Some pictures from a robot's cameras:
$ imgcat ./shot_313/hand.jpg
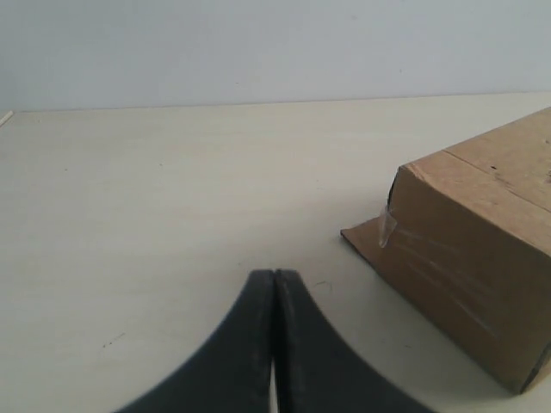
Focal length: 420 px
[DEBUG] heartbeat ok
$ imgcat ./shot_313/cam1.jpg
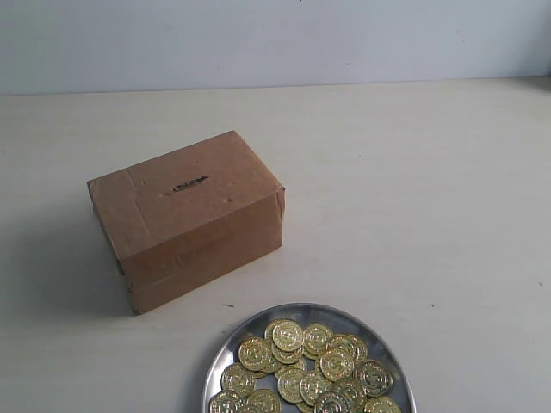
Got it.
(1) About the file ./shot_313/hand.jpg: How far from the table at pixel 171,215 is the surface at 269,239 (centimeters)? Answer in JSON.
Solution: {"answer_cm": 10.4}
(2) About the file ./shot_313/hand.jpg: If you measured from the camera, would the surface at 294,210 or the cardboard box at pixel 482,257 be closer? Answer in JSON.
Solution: {"answer": "cardboard box at pixel 482,257"}
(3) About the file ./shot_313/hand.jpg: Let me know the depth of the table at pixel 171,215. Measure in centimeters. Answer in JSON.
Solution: {"answer_cm": 42.2}
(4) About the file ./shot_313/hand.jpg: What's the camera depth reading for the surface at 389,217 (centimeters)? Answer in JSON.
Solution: {"answer_cm": 31.9}
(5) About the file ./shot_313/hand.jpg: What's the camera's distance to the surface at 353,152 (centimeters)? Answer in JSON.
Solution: {"answer_cm": 52.9}
